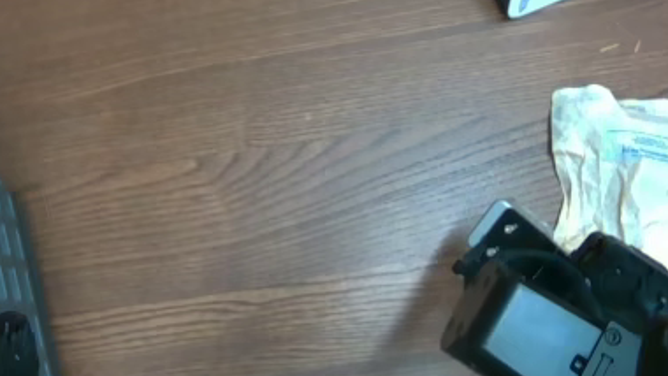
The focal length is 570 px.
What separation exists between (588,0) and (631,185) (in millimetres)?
181

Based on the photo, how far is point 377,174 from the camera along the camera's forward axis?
1.682ft

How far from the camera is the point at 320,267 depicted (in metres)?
0.50

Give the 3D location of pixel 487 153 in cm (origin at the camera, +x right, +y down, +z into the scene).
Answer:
(13.7, -3.1, 51.1)

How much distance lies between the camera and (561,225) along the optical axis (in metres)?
0.49

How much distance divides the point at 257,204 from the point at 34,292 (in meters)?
0.20

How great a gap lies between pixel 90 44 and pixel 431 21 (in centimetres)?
33.6

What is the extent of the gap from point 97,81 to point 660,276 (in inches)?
19.48

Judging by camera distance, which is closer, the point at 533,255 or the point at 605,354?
the point at 605,354

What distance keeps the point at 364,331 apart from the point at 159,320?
0.578ft

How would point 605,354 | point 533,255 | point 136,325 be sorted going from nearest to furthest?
point 605,354 → point 533,255 → point 136,325

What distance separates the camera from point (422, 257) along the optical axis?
496 millimetres

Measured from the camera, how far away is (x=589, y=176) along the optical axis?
0.50 m

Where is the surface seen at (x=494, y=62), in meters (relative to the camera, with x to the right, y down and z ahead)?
(0.150, -0.118, 0.528)

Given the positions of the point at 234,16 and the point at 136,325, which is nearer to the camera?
the point at 136,325

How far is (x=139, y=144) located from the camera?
1.737ft

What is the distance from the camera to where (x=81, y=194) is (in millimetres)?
523

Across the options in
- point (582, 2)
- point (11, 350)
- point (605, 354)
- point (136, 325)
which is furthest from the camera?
point (582, 2)

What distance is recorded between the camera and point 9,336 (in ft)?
0.28

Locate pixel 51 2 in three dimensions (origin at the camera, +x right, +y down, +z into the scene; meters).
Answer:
(-0.288, -0.189, 0.565)

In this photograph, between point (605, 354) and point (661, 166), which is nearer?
point (605, 354)

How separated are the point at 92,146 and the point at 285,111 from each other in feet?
0.61

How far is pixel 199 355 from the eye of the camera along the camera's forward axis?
49.1cm
